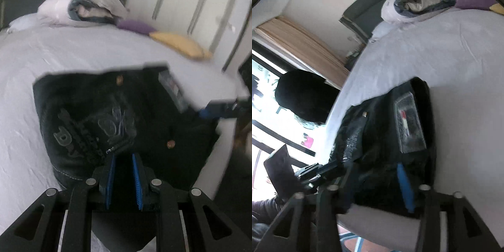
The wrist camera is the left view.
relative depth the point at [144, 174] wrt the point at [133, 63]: -26.4 cm.
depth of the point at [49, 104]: 13.6 cm.
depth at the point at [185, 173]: 13.7 cm.
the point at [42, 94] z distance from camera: 14.8 cm.
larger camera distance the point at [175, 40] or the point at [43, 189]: The point at [175, 40].
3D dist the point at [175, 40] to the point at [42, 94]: 95.7 cm.
